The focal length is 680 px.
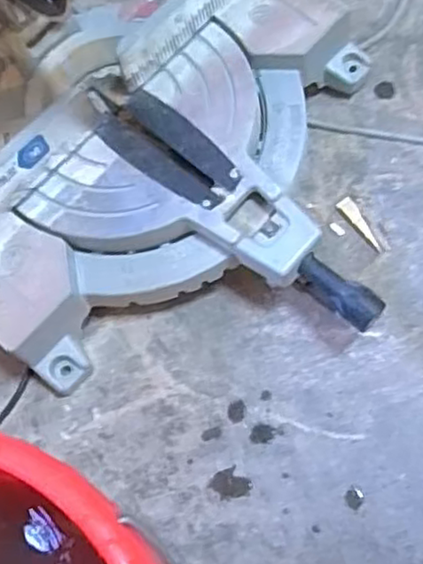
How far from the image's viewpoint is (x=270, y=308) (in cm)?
71.9

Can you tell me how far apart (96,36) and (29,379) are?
1.203ft

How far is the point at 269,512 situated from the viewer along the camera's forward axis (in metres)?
0.64

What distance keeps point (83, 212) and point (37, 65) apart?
175mm

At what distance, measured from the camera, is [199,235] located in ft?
2.22

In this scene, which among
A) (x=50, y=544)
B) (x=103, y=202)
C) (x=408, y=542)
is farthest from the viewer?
(x=103, y=202)

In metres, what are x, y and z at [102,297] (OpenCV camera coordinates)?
(-0.107, 0.015, 0.683)

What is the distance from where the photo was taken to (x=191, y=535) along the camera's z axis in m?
0.64

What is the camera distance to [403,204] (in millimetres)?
745

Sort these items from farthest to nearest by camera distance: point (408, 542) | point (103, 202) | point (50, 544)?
point (103, 202)
point (408, 542)
point (50, 544)

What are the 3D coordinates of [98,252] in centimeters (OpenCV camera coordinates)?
(-11.2, -3.0, 68.7)

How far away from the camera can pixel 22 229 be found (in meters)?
0.69

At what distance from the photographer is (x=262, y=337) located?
0.71 metres

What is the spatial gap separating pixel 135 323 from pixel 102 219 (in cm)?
12.0

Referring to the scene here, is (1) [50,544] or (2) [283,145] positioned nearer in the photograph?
(1) [50,544]

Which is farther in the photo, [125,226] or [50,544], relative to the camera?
[125,226]

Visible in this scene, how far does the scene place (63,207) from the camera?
697 mm

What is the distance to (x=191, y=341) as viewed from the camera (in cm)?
71.4

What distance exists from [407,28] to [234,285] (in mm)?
393

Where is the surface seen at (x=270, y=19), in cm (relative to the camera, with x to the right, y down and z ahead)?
(6.6, -29.3, 74.9)

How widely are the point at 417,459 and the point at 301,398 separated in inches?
5.02
